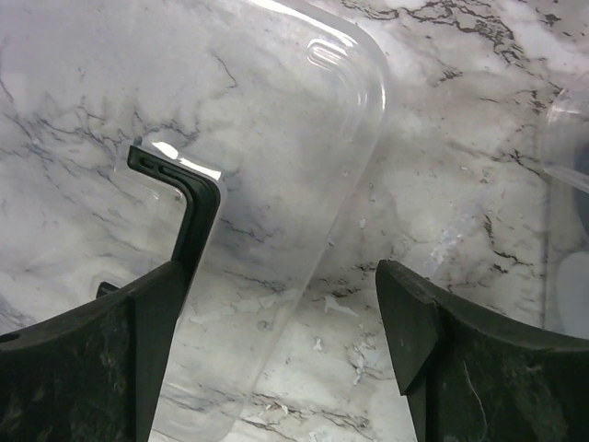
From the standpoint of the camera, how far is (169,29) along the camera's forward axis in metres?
0.144

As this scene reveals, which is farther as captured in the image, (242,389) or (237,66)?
(242,389)

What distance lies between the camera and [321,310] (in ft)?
0.587

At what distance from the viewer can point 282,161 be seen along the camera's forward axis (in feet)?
0.511

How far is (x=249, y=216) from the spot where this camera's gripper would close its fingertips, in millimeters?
31

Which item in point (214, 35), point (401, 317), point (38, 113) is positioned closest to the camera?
point (401, 317)

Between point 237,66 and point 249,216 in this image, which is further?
point 249,216

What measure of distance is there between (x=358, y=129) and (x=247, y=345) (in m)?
0.125

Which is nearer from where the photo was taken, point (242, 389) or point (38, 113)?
point (38, 113)

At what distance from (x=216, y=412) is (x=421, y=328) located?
163 millimetres

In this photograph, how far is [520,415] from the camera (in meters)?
0.062

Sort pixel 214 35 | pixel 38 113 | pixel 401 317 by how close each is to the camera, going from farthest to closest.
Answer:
pixel 38 113, pixel 214 35, pixel 401 317

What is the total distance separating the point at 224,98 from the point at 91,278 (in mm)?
122

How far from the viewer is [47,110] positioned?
0.164 m

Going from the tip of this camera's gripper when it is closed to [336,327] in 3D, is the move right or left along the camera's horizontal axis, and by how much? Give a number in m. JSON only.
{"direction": "right", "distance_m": 0.027}

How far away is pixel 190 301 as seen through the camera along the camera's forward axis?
0.619ft

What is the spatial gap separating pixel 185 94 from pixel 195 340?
0.416ft

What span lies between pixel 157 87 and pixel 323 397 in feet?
0.577

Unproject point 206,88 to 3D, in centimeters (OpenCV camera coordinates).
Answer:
(-3.7, -5.5, 15.0)

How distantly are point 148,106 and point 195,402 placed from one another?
168 mm

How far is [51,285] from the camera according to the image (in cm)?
19.9

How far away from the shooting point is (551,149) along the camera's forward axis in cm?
13.8

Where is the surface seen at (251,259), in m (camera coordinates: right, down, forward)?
(-0.021, 0.018, 0.175)

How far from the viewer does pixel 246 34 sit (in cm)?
14.0

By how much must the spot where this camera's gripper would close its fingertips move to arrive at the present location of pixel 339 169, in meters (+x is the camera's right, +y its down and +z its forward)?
(0.025, -0.040, 0.004)

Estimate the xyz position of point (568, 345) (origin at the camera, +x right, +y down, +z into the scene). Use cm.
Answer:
(4.7, 2.1, 6.2)

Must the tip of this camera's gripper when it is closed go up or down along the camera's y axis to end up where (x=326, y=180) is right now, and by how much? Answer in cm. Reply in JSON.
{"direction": "up", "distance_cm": 3.6}
